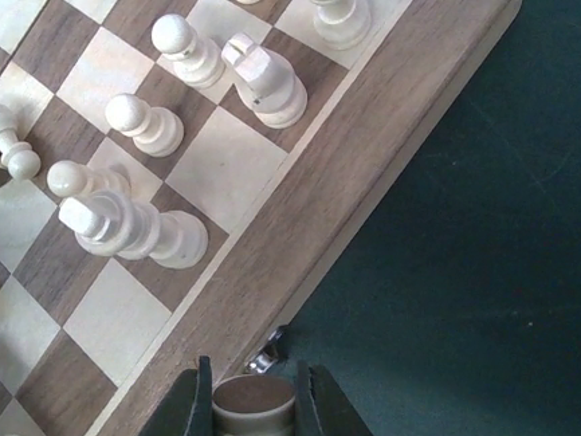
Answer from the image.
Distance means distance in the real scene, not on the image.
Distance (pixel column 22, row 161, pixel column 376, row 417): 14.5 centimeters
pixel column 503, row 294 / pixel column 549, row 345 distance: 1.8 centimeters
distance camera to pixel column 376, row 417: 16.6 centimeters
